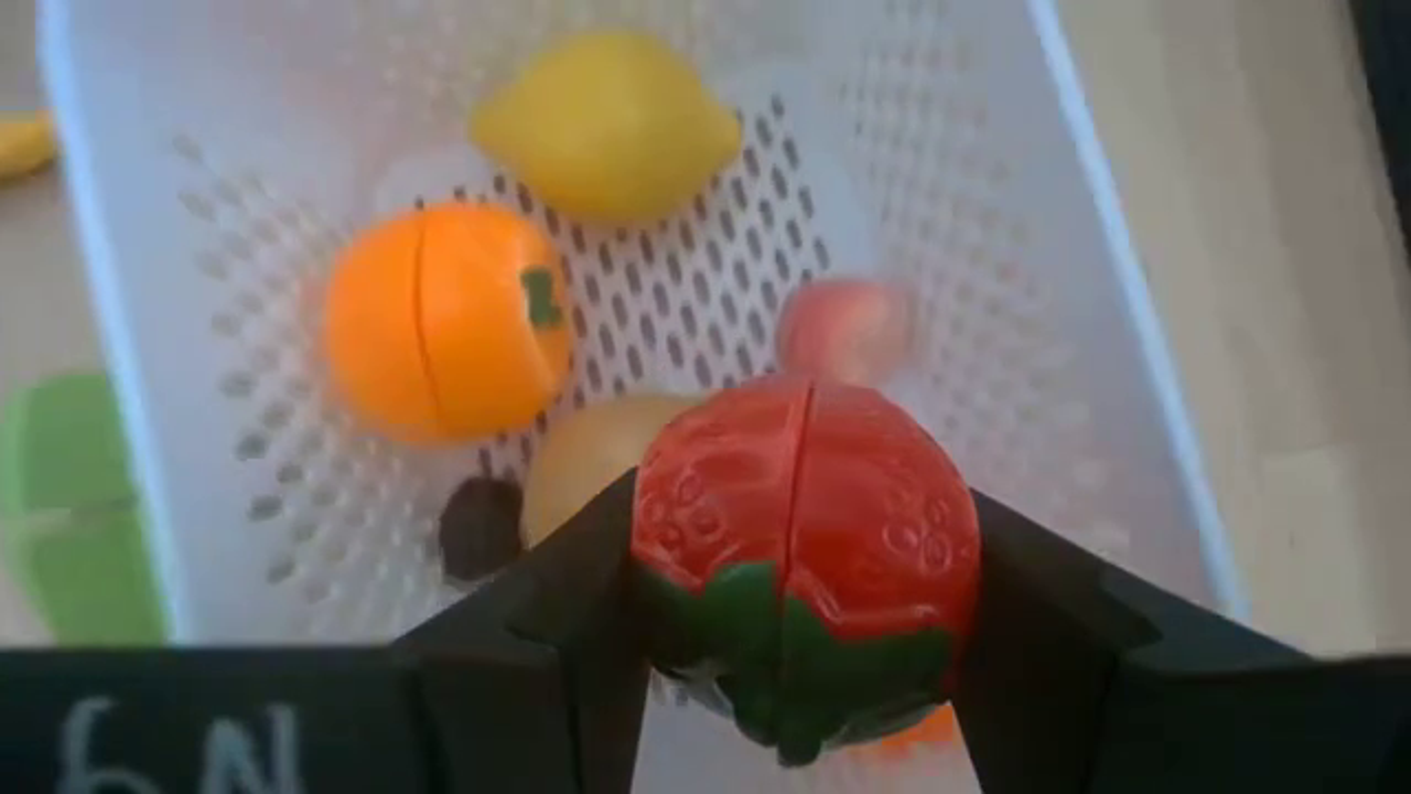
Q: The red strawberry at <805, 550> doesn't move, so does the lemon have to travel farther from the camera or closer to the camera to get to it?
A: closer
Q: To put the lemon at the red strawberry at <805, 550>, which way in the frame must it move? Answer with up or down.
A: down
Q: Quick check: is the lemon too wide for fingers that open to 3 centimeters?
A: yes
